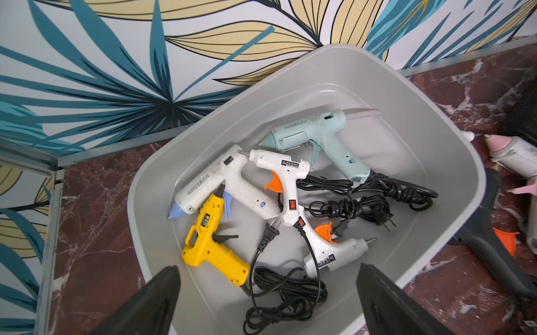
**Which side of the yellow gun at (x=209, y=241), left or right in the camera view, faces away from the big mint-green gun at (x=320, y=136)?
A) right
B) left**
B

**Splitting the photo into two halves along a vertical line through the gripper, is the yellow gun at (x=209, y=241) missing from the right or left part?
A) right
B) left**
A

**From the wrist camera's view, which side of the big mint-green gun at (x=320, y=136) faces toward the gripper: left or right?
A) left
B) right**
A

